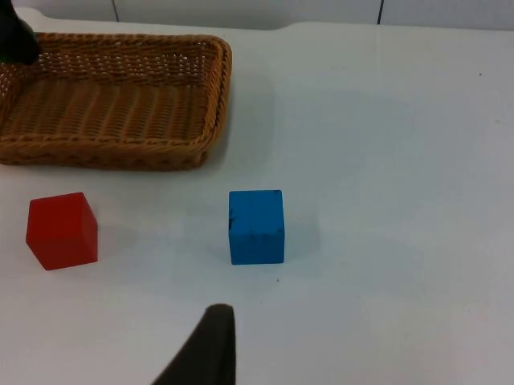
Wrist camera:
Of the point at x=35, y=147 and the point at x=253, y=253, the point at x=35, y=147 is higher.
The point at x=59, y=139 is 2.6 inches above the table.
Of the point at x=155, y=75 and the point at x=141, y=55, the point at x=141, y=55 is higher.
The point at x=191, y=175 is 0.0 inches above the table.
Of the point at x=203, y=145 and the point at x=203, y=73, the point at x=203, y=145 is higher.
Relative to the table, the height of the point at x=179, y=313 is 0.0 inches.
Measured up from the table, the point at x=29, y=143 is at 2.5 inches.
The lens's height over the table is 15.2 inches.
